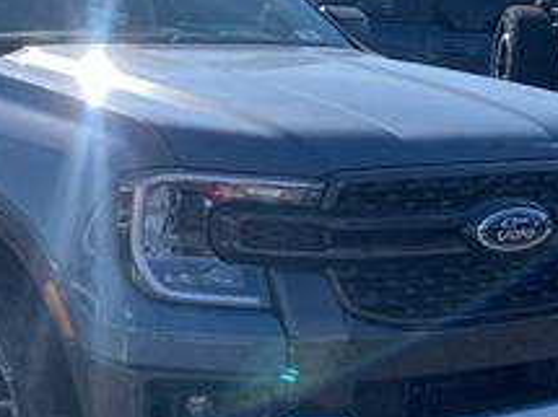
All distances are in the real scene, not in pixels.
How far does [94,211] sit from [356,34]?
2495 millimetres

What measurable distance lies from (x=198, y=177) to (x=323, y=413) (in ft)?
2.04

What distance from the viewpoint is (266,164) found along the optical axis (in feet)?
11.0

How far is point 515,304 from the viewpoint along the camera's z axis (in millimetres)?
3727

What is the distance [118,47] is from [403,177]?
130 cm

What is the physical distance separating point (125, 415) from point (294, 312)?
462mm

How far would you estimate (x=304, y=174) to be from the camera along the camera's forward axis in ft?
11.0

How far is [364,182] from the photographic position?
3420 millimetres

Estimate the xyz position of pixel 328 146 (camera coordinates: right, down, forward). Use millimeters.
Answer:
(117, -148, 3444)

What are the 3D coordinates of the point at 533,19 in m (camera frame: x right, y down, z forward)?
(2.03, -1.52, 11.70)

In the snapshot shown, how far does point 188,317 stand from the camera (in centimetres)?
327

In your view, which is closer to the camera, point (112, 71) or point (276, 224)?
point (276, 224)

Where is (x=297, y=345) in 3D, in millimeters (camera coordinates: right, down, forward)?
(41, 316, 3281)

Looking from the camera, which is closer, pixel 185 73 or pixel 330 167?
pixel 330 167

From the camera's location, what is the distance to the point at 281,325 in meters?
3.29

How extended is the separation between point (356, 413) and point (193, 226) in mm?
587

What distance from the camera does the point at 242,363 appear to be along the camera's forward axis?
3256 mm

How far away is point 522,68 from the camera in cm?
1172

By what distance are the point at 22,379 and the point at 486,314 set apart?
1189 millimetres

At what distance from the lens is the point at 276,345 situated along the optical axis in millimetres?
3268
